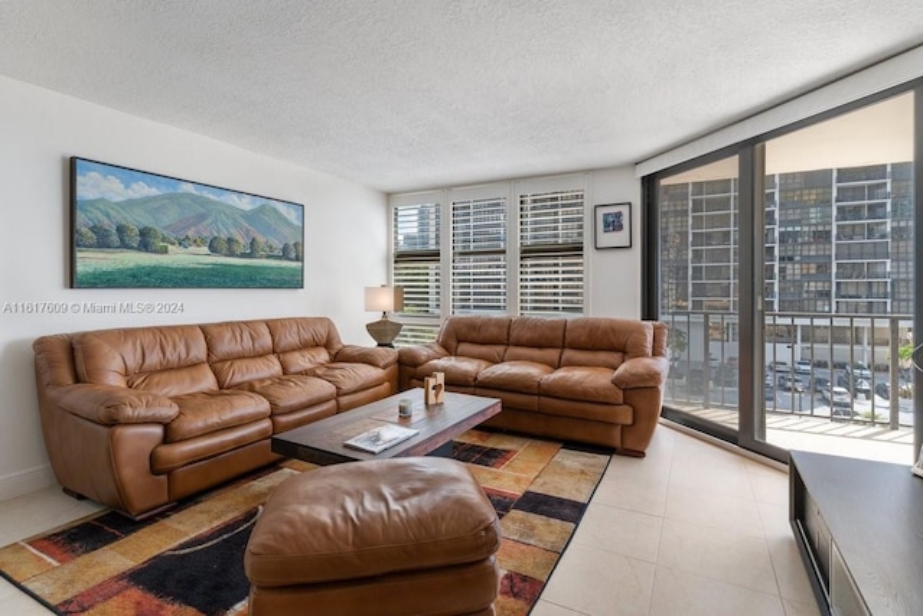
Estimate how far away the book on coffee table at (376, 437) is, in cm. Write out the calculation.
Opposite edges: (343, 444), (419, 431)
True size ≈ 37.3 cm
Apparent size = √((419 - 343)² + (444 - 431)²) = 77 px
Focal length ≈ 450 px
Distance from the camera = focal length · true size / apparent size = 450 · 37.3 / 77 = 218.0 cm
